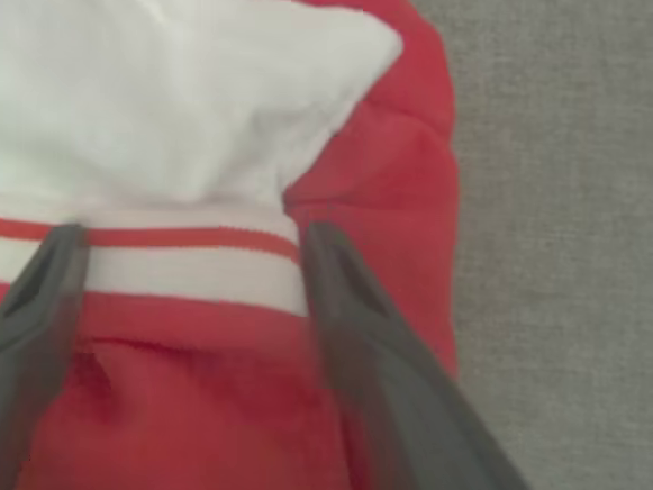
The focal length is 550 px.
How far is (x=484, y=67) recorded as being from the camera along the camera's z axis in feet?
0.511

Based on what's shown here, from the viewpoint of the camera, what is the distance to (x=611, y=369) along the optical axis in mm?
157

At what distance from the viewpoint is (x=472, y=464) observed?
0.067 metres

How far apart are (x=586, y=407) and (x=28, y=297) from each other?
0.454 ft

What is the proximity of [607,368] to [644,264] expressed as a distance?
0.093ft

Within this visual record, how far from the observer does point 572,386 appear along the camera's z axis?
0.511 ft

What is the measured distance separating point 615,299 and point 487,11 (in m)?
0.083

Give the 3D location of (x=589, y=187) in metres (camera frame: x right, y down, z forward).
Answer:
(0.067, -0.016, 0.158)

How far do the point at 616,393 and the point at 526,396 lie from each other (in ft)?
0.075

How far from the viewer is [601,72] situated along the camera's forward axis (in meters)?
0.160

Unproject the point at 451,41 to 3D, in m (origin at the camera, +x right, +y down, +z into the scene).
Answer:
(0.033, -0.056, 0.155)

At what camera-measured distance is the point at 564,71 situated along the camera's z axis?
0.521ft

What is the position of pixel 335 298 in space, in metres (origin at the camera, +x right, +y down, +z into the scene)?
(0.001, 0.008, 0.088)

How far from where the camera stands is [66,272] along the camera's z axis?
83mm

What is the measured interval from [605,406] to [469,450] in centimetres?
10.4

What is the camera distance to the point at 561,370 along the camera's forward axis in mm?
155

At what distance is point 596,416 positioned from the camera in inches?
6.17
